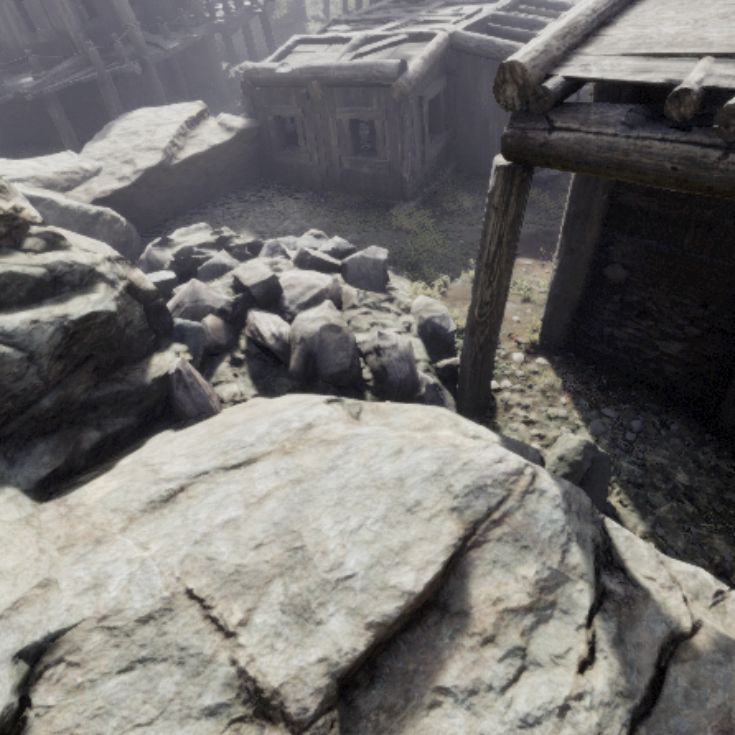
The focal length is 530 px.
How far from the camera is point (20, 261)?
19.2ft

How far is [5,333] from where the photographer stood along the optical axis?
5303mm

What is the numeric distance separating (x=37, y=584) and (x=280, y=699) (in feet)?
6.95

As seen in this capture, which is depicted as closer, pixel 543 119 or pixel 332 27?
pixel 543 119

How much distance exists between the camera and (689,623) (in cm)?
435

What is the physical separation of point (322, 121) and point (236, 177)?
3.00m

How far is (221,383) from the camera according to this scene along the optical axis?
24.0ft

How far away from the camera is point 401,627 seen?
405cm

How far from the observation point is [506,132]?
16.5 feet

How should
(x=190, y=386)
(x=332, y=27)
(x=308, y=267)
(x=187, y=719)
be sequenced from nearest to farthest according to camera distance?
(x=187, y=719) → (x=190, y=386) → (x=308, y=267) → (x=332, y=27)

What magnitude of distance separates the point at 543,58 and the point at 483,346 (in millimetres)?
3246

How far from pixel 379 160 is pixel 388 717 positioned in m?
11.3

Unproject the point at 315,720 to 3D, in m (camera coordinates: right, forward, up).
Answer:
(-0.36, 3.62, -2.36)

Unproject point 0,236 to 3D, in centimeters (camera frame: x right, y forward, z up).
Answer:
(-427, 585, 153)

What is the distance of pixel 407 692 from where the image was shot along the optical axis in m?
3.88

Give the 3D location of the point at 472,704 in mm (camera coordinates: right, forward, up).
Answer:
(721, 3846, -2349)

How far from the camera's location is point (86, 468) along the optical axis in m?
5.97

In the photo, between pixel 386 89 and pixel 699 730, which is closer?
pixel 699 730

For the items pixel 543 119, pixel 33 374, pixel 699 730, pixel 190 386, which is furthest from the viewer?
pixel 190 386

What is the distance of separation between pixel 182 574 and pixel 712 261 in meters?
6.60

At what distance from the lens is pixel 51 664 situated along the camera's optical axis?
12.3 ft

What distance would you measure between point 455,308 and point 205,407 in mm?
4603

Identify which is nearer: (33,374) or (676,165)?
(676,165)
